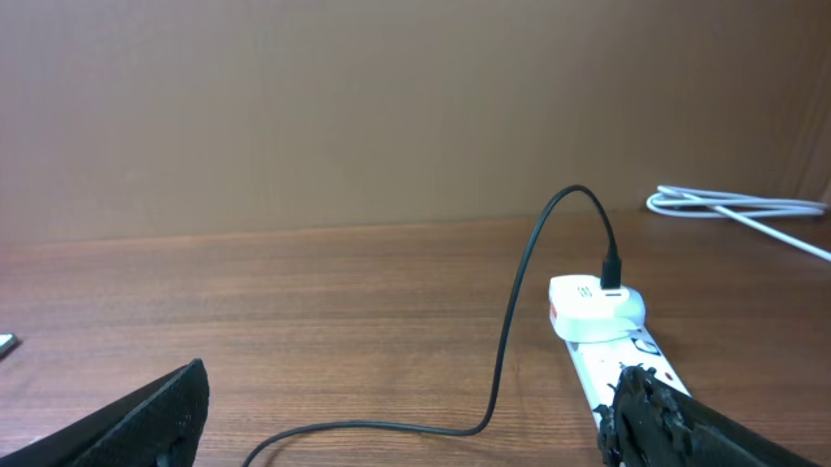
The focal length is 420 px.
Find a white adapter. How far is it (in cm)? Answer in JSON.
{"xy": [599, 317], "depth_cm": 32.5}
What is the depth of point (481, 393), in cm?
32.5
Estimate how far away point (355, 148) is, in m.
0.596
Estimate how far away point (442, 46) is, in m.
0.531
